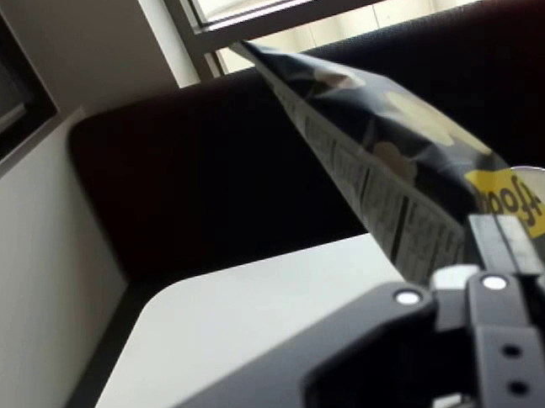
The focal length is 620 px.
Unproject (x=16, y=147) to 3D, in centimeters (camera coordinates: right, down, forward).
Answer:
(-44.1, -10.0, 118.5)

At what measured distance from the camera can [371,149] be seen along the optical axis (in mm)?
186

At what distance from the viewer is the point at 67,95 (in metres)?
1.343

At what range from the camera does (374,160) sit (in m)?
0.186

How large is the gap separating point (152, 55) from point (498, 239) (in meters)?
1.200

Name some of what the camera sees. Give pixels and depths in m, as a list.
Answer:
- black packet (419, 144): 0.179 m

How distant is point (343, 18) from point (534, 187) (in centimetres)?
85.6

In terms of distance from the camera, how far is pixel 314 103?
196 millimetres

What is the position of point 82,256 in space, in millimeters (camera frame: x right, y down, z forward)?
(-340, 97, 1213)

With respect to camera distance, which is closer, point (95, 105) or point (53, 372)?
point (53, 372)

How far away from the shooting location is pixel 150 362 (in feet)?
2.102

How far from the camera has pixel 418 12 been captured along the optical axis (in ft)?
3.909

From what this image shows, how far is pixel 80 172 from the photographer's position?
1268 millimetres

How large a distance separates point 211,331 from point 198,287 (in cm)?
8.6

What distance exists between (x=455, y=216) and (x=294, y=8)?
1128 mm

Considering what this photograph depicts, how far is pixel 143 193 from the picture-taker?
49.73 inches
